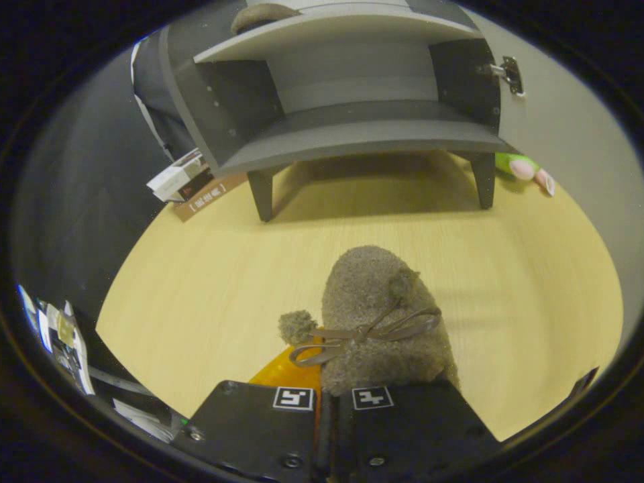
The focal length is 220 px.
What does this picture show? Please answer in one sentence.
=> A black gripper is at a fuzzy brown slipper with a bow, on a light wooden table in front of a small grey cabinet with its front open.
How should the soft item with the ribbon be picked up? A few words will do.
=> Gently, without snagging the bow.
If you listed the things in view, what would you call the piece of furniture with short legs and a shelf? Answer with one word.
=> Cabinet
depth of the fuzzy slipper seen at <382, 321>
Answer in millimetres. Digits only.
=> 115
